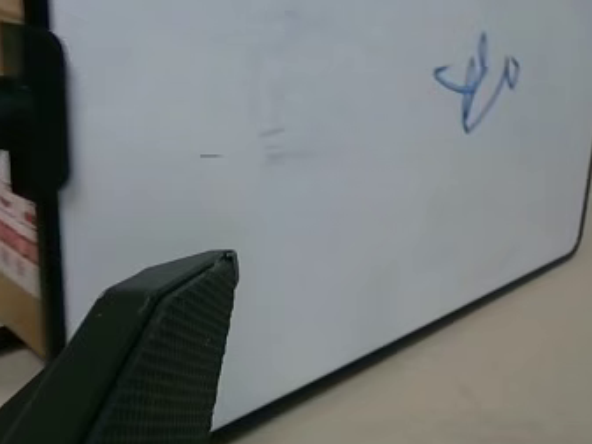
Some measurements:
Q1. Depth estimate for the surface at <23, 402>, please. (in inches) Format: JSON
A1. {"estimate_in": 2.7}

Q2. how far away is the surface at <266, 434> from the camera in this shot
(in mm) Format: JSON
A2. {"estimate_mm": 211}

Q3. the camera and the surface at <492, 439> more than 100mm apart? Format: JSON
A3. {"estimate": true}

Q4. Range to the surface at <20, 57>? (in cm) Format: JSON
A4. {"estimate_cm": 13.2}

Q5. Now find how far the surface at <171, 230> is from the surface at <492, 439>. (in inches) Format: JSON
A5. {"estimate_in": 4.9}

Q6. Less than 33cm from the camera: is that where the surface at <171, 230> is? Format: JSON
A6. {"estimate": true}

